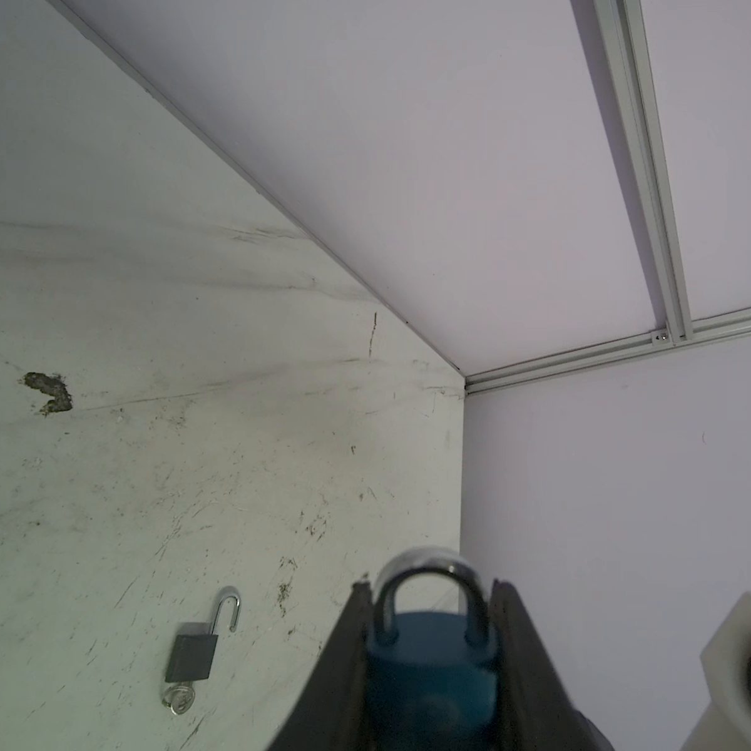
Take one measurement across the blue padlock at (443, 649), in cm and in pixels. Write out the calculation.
Physical size ≈ 2.4 cm
Edge pixels: (366, 648), (498, 650)
Size in the image = √((498 - 366)² + (650 - 648)²) = 132 px
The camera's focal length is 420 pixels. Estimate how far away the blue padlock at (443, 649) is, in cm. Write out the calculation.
Distance = focal length × physical size / size in the image = 420 × 2.4 / 132 = 7.6 cm
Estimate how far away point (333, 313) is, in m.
0.550
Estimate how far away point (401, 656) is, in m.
0.071
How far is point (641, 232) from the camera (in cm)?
53.1
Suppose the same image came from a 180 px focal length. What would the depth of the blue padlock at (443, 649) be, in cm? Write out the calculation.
Distance = focal length × physical size / size in the image = 180 × 2.4 / 132 = 3.3 cm
